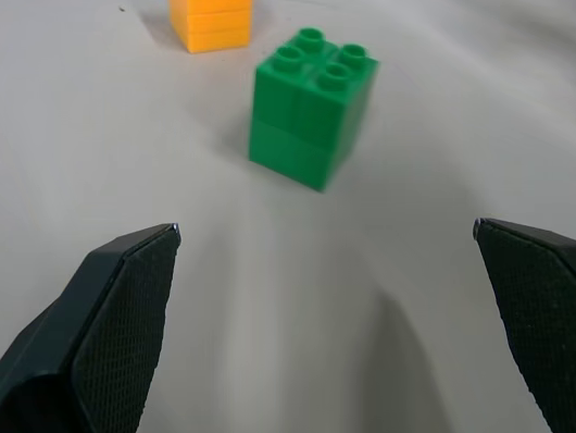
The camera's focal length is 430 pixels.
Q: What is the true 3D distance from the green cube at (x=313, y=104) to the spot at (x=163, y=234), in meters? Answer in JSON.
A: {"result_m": 0.067}
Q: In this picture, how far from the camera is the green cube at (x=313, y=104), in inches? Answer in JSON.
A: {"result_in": 5.3}
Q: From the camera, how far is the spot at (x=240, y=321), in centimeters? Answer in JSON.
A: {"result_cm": 11.5}
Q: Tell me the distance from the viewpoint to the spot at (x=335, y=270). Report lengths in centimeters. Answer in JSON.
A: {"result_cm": 13.2}
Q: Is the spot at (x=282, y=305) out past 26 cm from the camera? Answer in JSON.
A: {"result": false}
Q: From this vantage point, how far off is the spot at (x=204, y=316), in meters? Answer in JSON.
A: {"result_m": 0.114}
